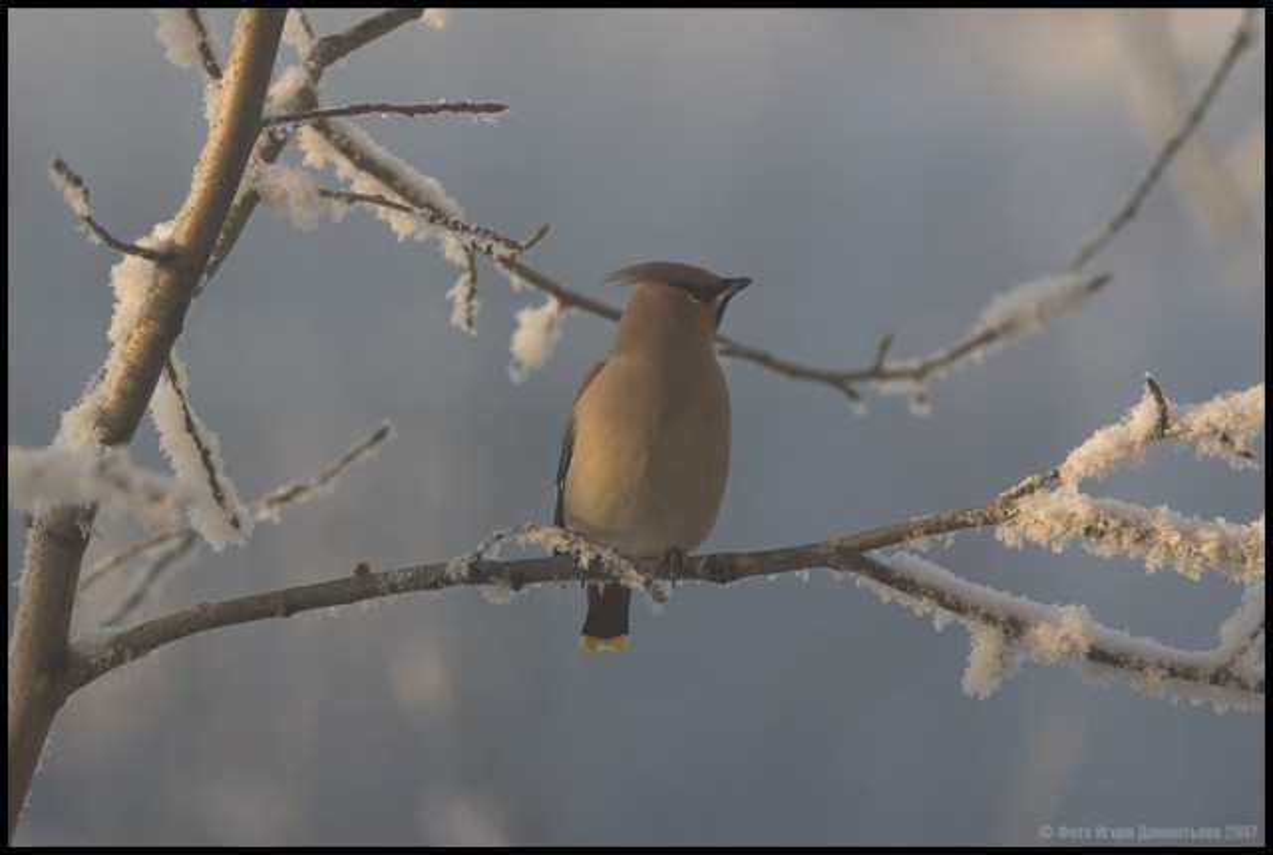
the frosted branch @ 886,579 or the thin twig @ 255,510 farther away:
The thin twig
the thin twig @ 255,510 long side:
17 cm
